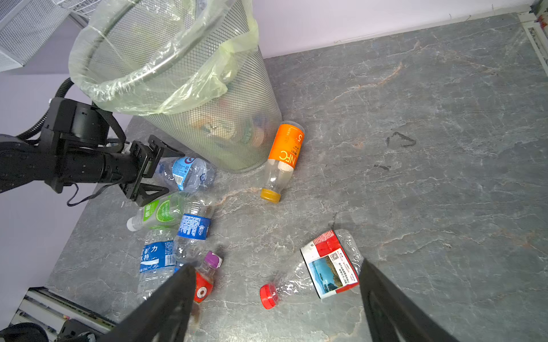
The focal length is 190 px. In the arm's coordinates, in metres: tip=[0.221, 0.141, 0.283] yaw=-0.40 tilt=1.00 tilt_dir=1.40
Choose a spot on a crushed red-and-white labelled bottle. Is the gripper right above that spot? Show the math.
Crushed red-and-white labelled bottle: pixel (320, 272)
Spot straight below the gripper: (325, 274)
Offset right in the image ~ -0.007 m
Offset up in the image ~ 0.002 m
Image right, in the arm's axes = (cos(yaw), sin(yaw)) = (cos(-0.40), sin(-0.40)) = (0.921, -0.389)
Image up, in the arm's axes = (-sin(yaw), cos(yaw)) = (0.389, 0.921)
Move = offset right * image right + offset up * image up = -0.007 * (0.921, -0.389) + 0.002 * (0.389, 0.921) = (-0.006, 0.005) m
Goal = tip + move = (0.221, 0.141) + (-0.006, 0.005) = (0.215, 0.146) m
Length of the move = sqrt((-0.006)**2 + 0.005**2) = 0.008 m
Lined up (within 0.02 m)? 0.008 < 0.02, so yes
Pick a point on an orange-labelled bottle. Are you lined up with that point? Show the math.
Orange-labelled bottle: pixel (290, 137)
Spot straight below the gripper: (325, 274)
Offset right in the image ~ -0.041 m
Offset up in the image ~ 0.229 m
Image right, in the arm's axes = (cos(yaw), sin(yaw)) = (cos(-0.40), sin(-0.40)) = (0.921, -0.389)
Image up, in the arm's axes = (-sin(yaw), cos(yaw)) = (0.389, 0.921)
Move = offset right * image right + offset up * image up = -0.041 * (0.921, -0.389) + 0.229 * (0.389, 0.921) = (0.051, 0.227) m
Goal = tip + move = (0.221, 0.141) + (0.051, 0.227) = (0.272, 0.368) m
Length of the move = sqrt(0.051**2 + 0.227**2) = 0.233 m
Lined up (within 0.02 m)? 0.233 >= 0.02, so no
